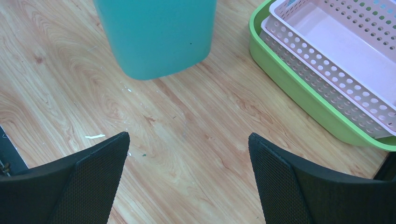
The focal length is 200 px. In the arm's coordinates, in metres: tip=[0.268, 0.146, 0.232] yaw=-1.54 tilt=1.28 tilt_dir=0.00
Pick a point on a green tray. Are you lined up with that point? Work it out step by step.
Green tray: pixel (298, 93)
Where the gripper would land if it went straight down: (180, 172)
Gap right in the image: about 0.212 m
Gap up in the image: about 0.136 m
Image right, in the arm's axes = (cos(yaw), sin(yaw)) = (cos(-1.54), sin(-1.54)) = (0.031, -1.000)
Image up, in the arm's axes = (-sin(yaw), cos(yaw)) = (1.000, 0.031)
Move = gap right * image right + gap up * image up = 0.212 * (0.031, -1.000) + 0.136 * (1.000, 0.031) = (0.143, -0.208) m
Goal = tip + move = (0.268, 0.146) + (0.143, -0.208) = (0.411, -0.062) m
Length of the move = sqrt(0.143^2 + (-0.208)^2) = 0.252 m
Lined up (within 0.02 m)? 0.252 >= 0.02, so no
